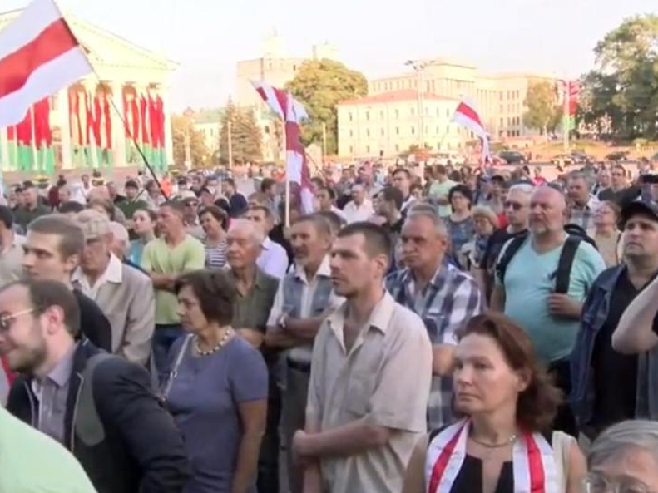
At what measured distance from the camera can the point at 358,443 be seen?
388 cm

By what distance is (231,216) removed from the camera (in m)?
13.6

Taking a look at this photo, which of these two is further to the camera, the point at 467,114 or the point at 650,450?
the point at 467,114

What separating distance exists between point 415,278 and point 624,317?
136cm

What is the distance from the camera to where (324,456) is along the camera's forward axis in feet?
13.1

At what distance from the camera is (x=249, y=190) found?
33360 millimetres

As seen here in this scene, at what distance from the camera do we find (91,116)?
48.0 metres

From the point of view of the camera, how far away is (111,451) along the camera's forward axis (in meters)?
3.44

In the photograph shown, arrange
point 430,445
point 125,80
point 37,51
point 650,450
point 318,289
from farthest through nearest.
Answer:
point 125,80
point 37,51
point 318,289
point 430,445
point 650,450

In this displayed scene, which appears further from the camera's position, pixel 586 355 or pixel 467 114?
pixel 467 114

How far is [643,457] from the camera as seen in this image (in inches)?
92.5

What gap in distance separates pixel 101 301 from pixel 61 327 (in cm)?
234

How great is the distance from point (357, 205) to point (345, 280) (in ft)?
33.8

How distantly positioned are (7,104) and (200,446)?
13.1 ft

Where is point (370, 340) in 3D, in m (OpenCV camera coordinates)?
(0.16, 0.36, 4.00)

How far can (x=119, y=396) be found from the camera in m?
3.37

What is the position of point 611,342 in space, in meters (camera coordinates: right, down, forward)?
(1.27, 0.43, 4.73)

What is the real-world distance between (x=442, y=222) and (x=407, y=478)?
8.18ft

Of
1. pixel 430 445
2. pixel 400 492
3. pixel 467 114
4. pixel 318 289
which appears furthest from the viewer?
pixel 467 114

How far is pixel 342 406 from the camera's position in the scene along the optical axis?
4.00 m

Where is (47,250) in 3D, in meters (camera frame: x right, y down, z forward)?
(-1.25, 0.02, 4.72)

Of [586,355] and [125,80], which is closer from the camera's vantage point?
[586,355]

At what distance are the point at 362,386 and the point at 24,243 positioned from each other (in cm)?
189
